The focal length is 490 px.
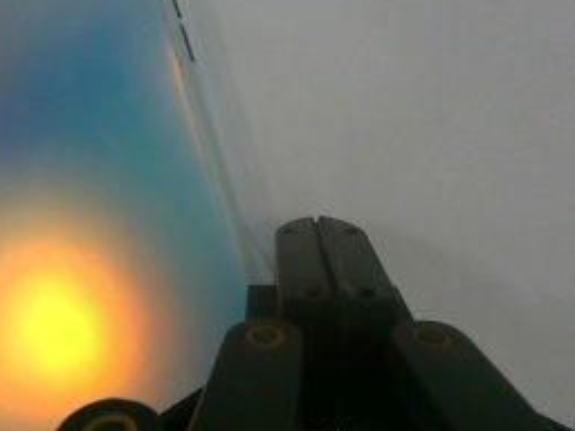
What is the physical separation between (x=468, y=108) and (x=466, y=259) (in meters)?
0.035

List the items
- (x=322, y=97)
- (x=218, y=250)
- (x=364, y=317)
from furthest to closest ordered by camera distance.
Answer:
(x=322, y=97), (x=218, y=250), (x=364, y=317)

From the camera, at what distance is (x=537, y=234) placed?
0.346 ft

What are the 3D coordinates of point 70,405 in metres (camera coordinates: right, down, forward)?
(-0.044, 0.038, 0.094)

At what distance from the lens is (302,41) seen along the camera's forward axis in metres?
0.122

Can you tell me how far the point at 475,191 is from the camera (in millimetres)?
109

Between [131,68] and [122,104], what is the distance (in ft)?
0.054

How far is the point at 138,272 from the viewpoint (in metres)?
0.098

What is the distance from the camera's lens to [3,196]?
114 mm

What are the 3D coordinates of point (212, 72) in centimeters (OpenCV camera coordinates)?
(-1.9, -3.6, 12.4)

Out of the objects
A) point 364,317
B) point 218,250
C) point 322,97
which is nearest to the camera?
point 364,317

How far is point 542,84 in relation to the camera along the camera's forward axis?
0.369 ft

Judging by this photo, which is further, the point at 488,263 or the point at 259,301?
the point at 488,263

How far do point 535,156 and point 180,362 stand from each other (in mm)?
88

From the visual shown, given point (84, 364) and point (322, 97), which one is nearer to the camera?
point (84, 364)

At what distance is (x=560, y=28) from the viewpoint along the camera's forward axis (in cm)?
11.5

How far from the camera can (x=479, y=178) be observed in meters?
0.110

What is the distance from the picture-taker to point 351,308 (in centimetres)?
7.6

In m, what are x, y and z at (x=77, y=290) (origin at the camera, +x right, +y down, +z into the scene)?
(-0.044, 0.016, 0.100)

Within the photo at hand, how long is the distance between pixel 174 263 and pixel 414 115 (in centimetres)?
6.4

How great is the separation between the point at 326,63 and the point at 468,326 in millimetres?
69

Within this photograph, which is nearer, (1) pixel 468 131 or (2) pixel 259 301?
(2) pixel 259 301

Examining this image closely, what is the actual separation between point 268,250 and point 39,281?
0.183ft
